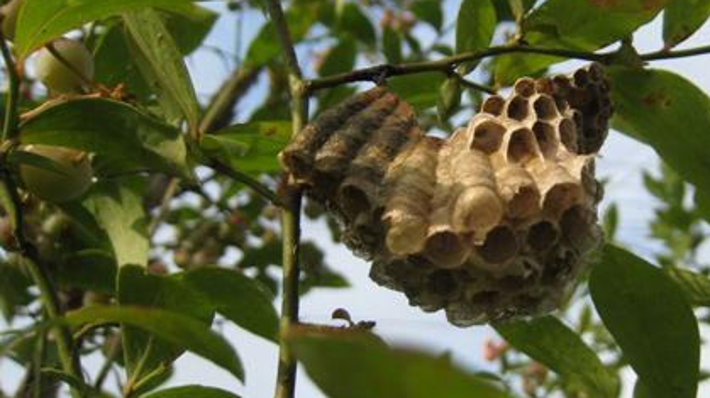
80 cm: is the branch near (560, 51) farther than that from the camera? (yes/no)
Answer:
no
camera to the unripe green berry near (58, 173) distance pls
Roughly is fine. Reply in plain English.
Answer:
Judging by eye, the unripe green berry near (58, 173) is 31 cm from the camera.
please estimate depth for the point at (441, 178)
Roughly is fine. Reply in plain English.
Answer:
Seen from the camera, the point at (441, 178) lies at a depth of 30 cm.
Please report the distance between the lens and the point at (329, 124). Roughly is fine. Reply in plain English.
Answer:
From the viewpoint of this photo, the point at (329, 124) is 30 cm away.
